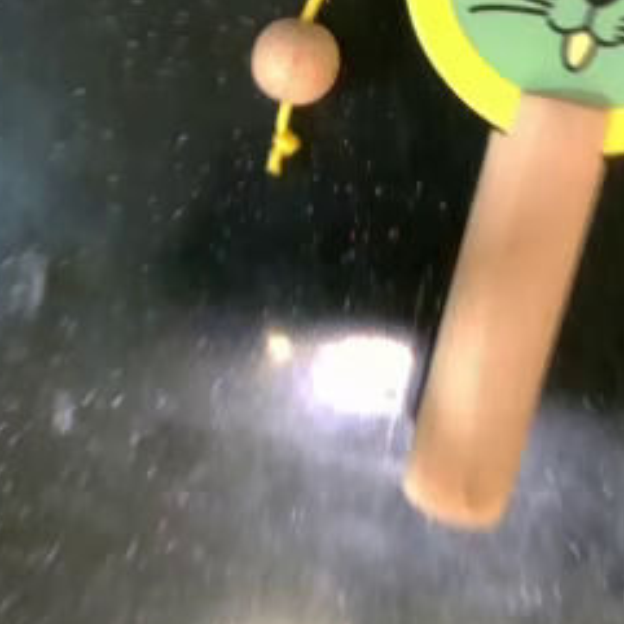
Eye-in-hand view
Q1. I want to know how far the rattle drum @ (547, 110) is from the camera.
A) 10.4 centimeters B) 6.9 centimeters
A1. A

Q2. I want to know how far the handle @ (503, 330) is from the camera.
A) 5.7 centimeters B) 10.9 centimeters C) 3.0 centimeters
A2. B

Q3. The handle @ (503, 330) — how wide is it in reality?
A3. 1.5 centimeters.

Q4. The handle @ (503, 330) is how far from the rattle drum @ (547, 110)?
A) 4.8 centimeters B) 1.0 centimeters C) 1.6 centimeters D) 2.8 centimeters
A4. D

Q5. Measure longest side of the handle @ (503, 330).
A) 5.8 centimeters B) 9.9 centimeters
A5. A

